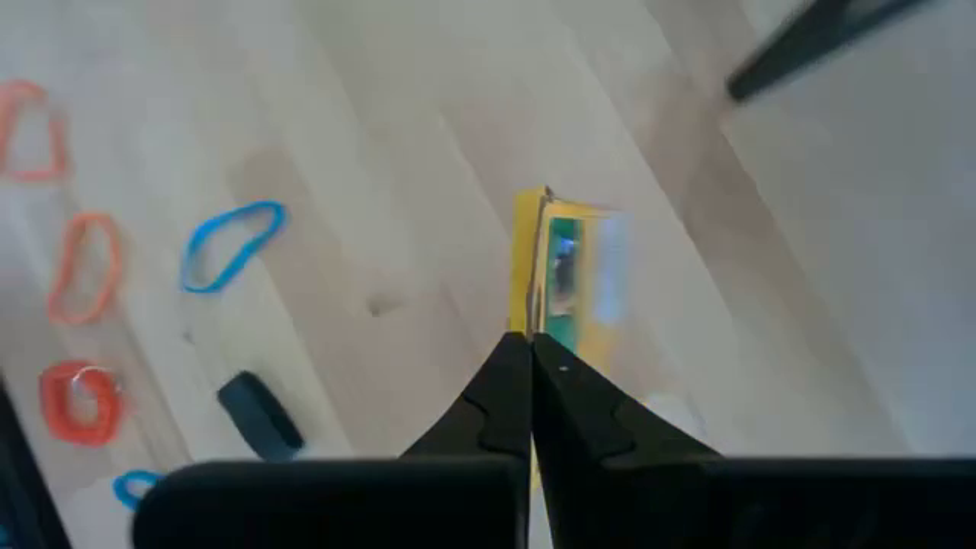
the orange coil at <86, 218> camera distance ... 31.8 centimeters
the orange coil at <86, 218> longest visible dimension ... 7.2 centimeters
